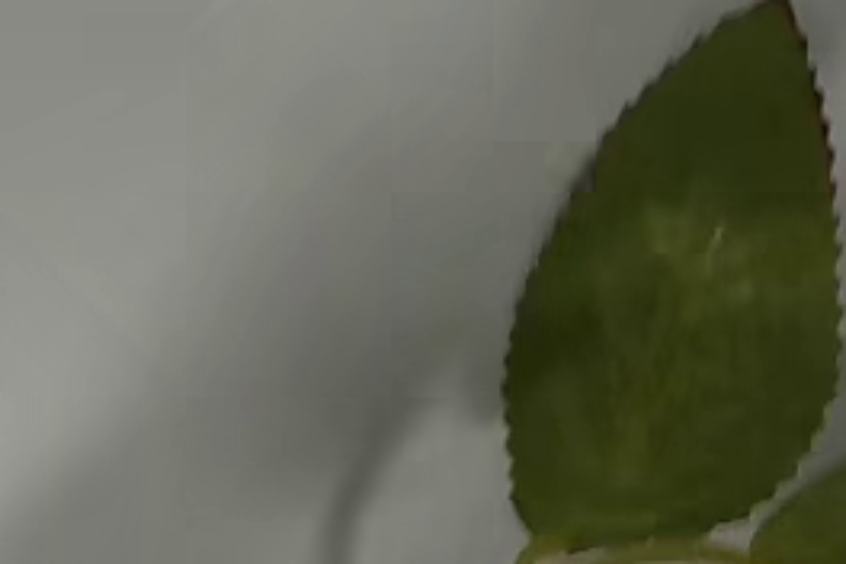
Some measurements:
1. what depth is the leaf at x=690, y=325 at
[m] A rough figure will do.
0.13 meters
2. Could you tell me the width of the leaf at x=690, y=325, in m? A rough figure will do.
0.03 meters
